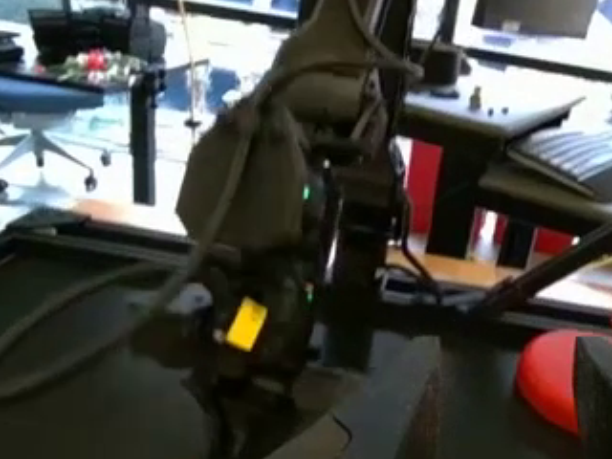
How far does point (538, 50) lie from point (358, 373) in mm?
2855

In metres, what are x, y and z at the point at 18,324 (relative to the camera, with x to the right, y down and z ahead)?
(-0.242, 0.083, 0.587)

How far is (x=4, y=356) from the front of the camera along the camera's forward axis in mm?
542

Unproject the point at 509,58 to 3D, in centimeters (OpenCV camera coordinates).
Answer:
(99.1, -83.9, 293.1)

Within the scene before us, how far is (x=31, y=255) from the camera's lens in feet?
2.320

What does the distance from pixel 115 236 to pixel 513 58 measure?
2.652 meters

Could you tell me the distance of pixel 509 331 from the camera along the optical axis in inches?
24.30

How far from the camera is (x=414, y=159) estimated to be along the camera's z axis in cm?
104.8

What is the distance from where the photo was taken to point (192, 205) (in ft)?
1.074

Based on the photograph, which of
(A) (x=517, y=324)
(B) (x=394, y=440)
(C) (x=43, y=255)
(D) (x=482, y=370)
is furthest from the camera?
(C) (x=43, y=255)

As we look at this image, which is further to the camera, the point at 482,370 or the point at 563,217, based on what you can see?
the point at 563,217

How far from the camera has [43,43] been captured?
2.083 metres

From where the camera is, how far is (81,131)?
11.123ft

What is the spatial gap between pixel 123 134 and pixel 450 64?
8.212 feet

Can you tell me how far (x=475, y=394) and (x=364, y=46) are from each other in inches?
12.18

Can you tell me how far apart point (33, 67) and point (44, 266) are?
1.488 meters

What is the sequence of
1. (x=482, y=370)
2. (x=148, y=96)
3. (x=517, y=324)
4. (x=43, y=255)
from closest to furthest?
(x=482, y=370), (x=517, y=324), (x=43, y=255), (x=148, y=96)

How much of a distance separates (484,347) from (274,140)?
14.78 inches

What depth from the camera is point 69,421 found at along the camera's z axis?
477 mm

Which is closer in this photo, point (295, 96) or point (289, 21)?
point (295, 96)

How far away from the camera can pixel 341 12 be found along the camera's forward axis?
1.335ft

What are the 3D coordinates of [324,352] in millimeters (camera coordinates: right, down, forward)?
(18, 113, 571)

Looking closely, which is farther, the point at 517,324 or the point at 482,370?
the point at 517,324
